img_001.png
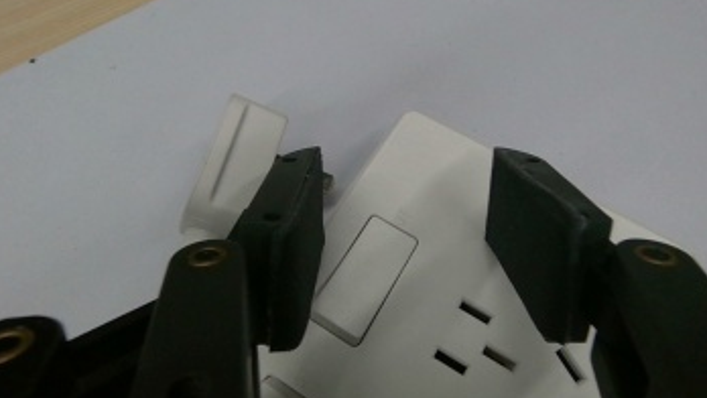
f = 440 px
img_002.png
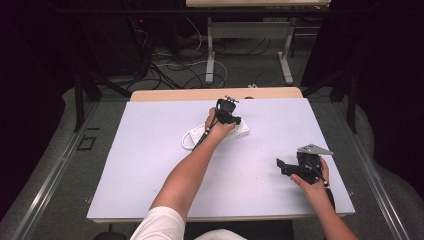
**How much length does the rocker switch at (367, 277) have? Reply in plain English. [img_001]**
Maybe 2.9 cm.

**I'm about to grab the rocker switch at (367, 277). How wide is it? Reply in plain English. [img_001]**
1.3 cm or so.

